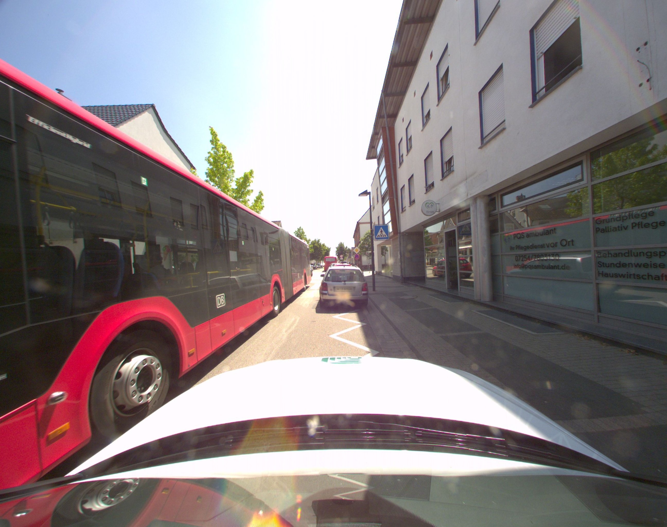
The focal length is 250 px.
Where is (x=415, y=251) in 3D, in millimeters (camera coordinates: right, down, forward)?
(4911, -684, 15767)

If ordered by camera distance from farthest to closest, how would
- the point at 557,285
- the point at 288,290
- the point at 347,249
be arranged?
the point at 347,249 > the point at 288,290 > the point at 557,285

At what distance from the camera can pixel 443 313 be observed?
680 centimetres

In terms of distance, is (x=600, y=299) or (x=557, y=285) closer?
(x=600, y=299)

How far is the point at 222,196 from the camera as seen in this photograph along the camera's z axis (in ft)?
14.6

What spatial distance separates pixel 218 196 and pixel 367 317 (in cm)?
483

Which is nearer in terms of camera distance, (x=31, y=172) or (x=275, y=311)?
(x=31, y=172)

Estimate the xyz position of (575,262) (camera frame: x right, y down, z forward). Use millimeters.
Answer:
(4528, 14, 4771)

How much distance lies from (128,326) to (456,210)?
975 centimetres

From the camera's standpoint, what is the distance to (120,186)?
8.48 ft

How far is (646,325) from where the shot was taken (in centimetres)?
364

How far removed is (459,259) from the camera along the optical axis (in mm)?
9296

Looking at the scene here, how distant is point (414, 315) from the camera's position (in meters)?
6.86

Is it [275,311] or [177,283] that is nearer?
[177,283]

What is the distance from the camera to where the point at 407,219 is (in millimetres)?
14041

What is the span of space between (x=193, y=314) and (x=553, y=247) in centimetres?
676

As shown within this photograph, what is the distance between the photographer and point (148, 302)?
2.54m

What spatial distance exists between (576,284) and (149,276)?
6.88m

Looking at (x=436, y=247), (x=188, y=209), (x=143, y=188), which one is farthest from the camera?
(x=436, y=247)

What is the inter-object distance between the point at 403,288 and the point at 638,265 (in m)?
9.35

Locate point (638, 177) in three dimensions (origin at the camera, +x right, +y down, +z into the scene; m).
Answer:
(5.23, -1.45, 4.35)

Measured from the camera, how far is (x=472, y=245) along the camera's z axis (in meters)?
7.58

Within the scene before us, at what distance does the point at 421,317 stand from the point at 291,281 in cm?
546
